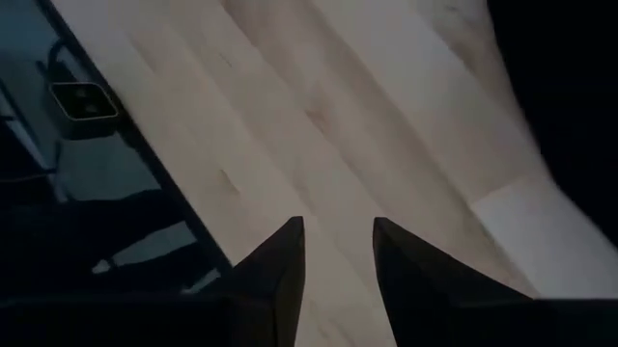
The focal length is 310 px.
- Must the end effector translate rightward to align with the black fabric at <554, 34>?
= yes
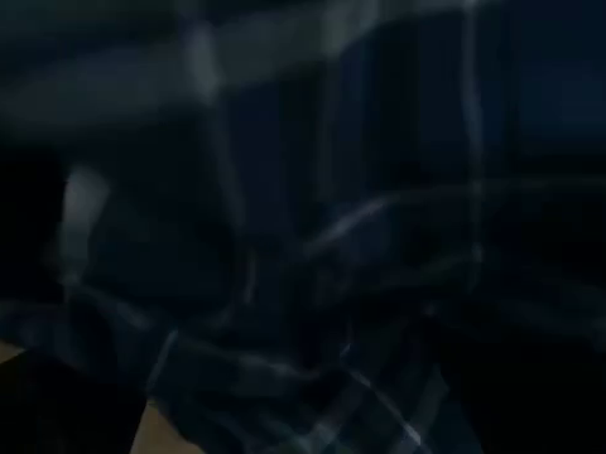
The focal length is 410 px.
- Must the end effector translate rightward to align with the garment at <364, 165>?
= yes
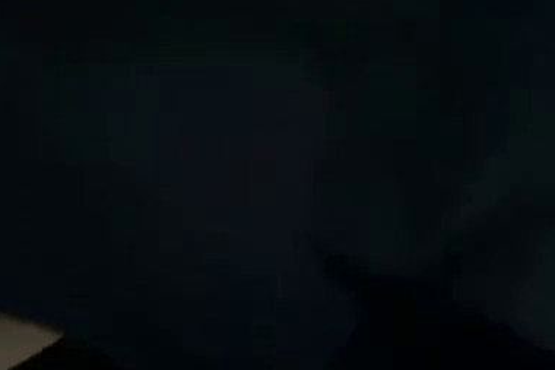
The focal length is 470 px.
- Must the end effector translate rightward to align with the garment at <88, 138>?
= no
